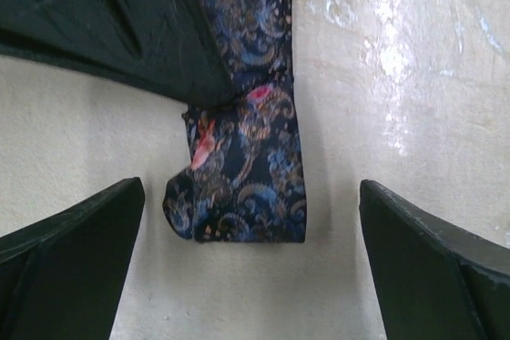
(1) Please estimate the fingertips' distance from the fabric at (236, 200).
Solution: I'd put it at 1.1 cm.
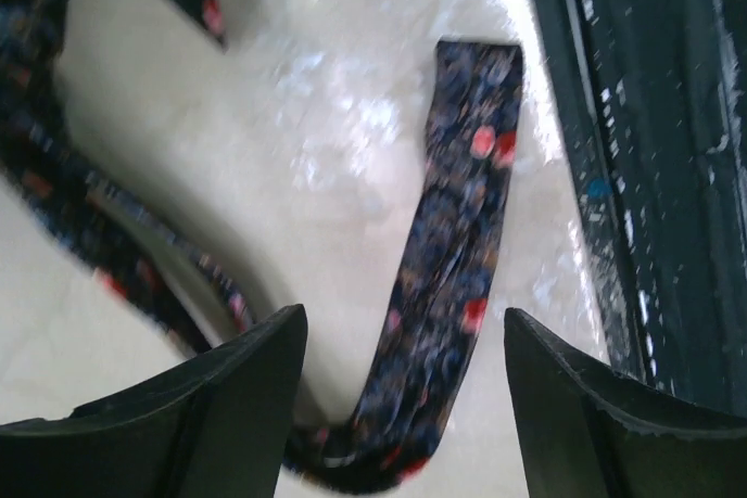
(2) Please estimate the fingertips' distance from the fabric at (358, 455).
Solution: I'd put it at 14.3 cm.
